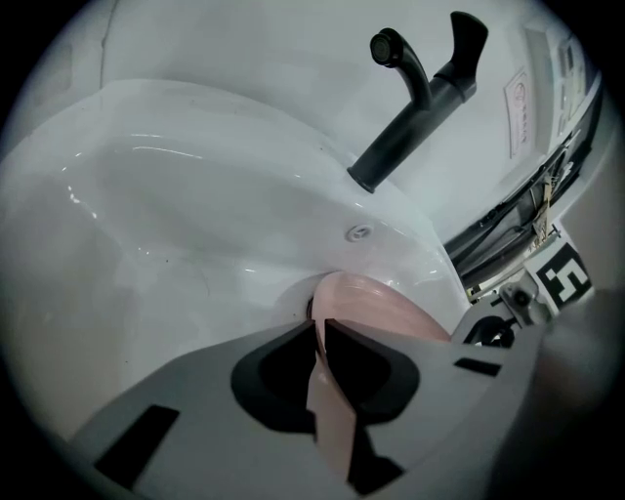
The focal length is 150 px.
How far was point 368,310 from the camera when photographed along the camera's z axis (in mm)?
212

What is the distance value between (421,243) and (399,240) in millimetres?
71

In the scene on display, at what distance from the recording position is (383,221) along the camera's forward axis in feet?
0.57

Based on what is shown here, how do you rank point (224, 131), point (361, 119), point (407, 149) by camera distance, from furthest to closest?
point (361, 119) → point (407, 149) → point (224, 131)

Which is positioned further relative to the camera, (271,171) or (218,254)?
(218,254)

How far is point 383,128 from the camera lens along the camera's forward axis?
0.590ft

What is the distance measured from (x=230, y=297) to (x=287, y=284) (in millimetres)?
70

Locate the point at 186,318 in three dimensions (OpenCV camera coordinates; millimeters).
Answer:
(-118, 64, 103)

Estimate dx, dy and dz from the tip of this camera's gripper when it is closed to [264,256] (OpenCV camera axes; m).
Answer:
(-0.065, -0.046, 0.051)

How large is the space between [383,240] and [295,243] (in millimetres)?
124

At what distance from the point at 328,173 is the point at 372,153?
5.9cm

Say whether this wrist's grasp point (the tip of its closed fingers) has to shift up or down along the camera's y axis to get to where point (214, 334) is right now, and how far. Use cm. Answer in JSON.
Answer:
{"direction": "down", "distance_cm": 2.9}

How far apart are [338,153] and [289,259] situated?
0.15 meters

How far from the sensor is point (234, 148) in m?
0.09

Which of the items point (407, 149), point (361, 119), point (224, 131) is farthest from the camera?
point (361, 119)

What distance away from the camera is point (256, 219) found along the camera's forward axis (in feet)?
0.41

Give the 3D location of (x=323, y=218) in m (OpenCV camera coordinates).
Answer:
(0.009, -0.032, 0.145)

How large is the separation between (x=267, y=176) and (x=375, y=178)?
127 mm

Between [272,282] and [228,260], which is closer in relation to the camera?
[228,260]

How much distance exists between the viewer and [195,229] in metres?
0.11

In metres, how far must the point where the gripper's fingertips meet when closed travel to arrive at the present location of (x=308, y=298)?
0.08

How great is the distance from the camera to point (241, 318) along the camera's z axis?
0.450 feet

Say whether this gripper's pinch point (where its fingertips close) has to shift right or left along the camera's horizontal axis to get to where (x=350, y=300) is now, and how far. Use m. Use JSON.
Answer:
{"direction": "right", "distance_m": 0.045}

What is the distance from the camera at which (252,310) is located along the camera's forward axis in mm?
147

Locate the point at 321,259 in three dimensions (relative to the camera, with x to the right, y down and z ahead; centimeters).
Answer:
(1.0, 1.3, 19.2)

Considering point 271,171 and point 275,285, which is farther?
point 275,285

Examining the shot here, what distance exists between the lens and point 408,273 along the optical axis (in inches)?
11.38
